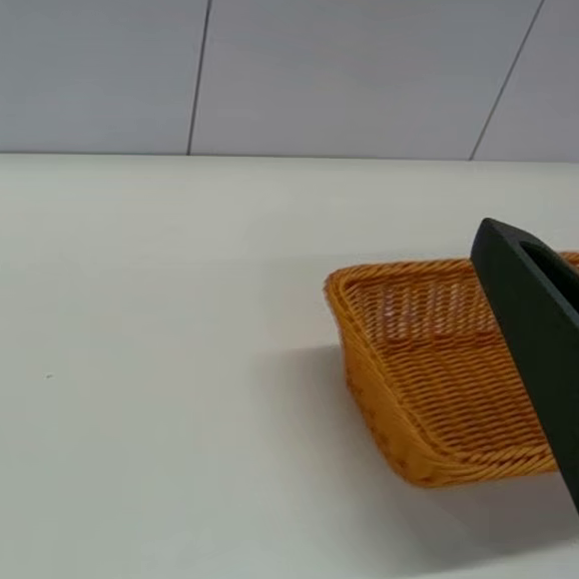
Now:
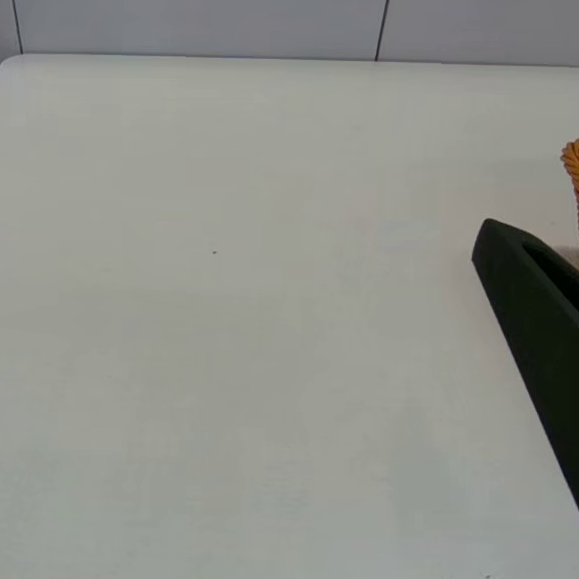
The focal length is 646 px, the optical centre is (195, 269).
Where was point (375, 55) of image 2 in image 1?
[187, 149]
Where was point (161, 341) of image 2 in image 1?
[3, 473]
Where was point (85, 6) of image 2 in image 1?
out of view
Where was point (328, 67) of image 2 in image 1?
[147, 162]
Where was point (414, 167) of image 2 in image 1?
[220, 269]
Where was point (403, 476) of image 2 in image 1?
[208, 573]
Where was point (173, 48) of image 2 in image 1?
[1, 144]
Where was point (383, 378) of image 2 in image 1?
[193, 485]
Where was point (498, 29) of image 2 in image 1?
[288, 128]
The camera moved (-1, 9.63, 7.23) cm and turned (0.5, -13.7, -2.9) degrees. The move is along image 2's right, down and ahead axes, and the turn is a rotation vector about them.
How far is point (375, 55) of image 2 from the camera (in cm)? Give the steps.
In image 1: (187, 149)
Lens distortion: small
Corrected for the turn = (187, 149) rotated by (-0.5, 13.7, 2.9) degrees = (350, 155)
Shift in y = 155 − 55 = 100 px
Pixels from centre = 155 − 269 = -114 px
Depth = (focal length × move down − pixels from centre × move ahead) ÷ shift = (646 × 9.63 − (-114) × 7.23) ÷ 100 = (6220.98 − (-824.22)) ÷ 100 = 7045.2 ÷ 100 = 70.5 cm
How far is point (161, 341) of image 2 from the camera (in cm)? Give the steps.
In image 1: (3, 473)
Lens distortion: small
Corrected for the turn = (3, 473) rotated by (-0.5, 13.7, 2.9) degrees = (153, 465)
Shift in y = 465 − 341 = 124 px
Pixels from centre = 465 − 269 = 196 px
Depth = (focal length × move down − pixels from centre × move ahead) ÷ shift = (646 × 9.63 − 196 × 7.23) ÷ 124 = (6220.98 − 1417.08) ÷ 124 = 4803.9 ÷ 124 = 38.7 cm
